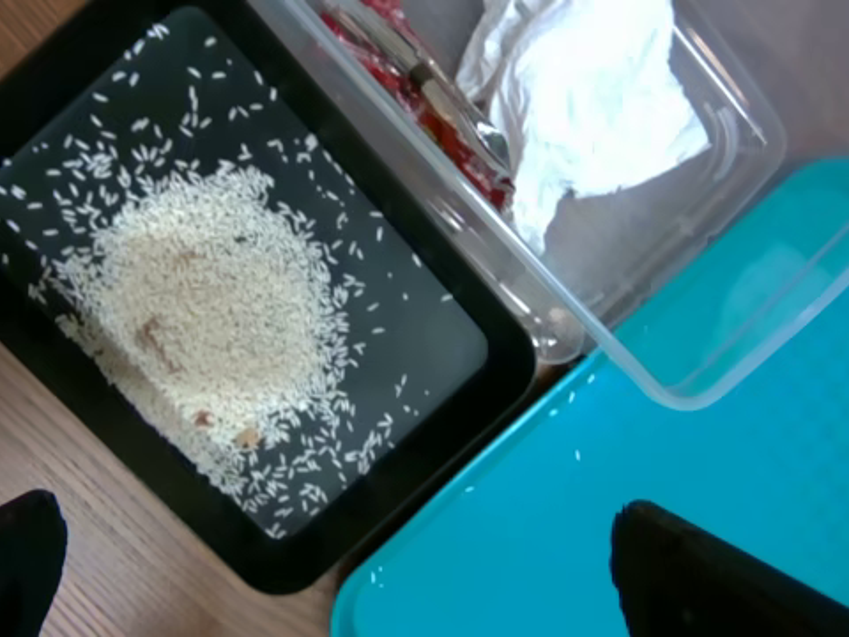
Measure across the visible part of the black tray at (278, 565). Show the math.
Real size ~ 28.2 cm
Edge pixels: (23, 64), (407, 502)
Size in the image = sqrt((407 - 23)**2 + (502 - 64)**2) = 582 px
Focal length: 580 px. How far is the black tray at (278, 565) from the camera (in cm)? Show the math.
Distance = focal length * real size / size in the image = 580 * 28.2 / 582 = 28.1 cm
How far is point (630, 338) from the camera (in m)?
0.326
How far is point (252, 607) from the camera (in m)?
0.330
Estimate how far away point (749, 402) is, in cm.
33.9
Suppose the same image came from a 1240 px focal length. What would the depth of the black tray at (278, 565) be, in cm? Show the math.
Distance = focal length * real size / size in the image = 1240 * 28.2 / 582 = 60.1 cm
